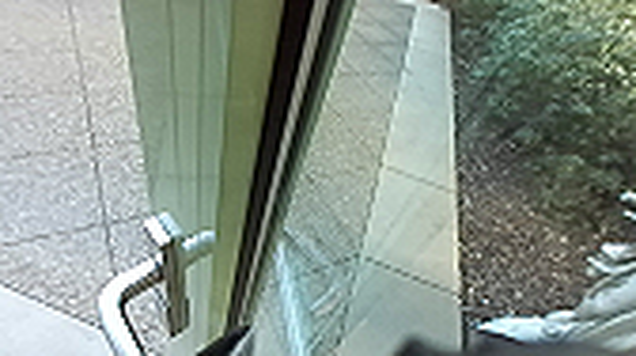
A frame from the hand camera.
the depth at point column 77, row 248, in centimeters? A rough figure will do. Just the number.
119
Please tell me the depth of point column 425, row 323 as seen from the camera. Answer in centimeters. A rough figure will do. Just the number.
132
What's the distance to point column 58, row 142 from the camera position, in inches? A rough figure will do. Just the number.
58
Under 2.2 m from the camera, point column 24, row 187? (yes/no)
yes
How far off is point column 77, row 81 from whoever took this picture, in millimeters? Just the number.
1729
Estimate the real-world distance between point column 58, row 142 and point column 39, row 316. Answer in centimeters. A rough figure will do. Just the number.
77
